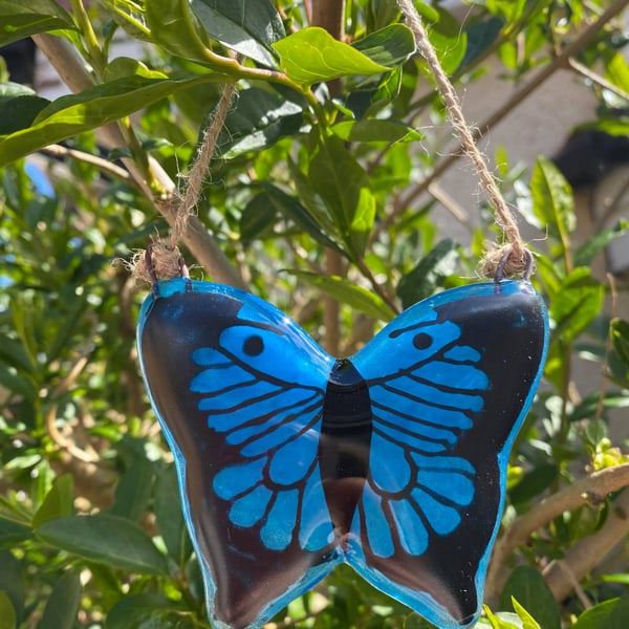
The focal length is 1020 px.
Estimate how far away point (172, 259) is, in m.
0.28
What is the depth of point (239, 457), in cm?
27.5
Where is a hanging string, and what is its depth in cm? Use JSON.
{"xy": [185, 204], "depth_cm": 26.9}
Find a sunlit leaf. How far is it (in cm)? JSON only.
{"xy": [105, 542], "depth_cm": 32.0}
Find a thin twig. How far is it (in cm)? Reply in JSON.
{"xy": [158, 174], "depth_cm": 32.2}
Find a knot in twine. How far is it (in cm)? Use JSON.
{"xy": [158, 263], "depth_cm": 27.6}
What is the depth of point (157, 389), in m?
0.27
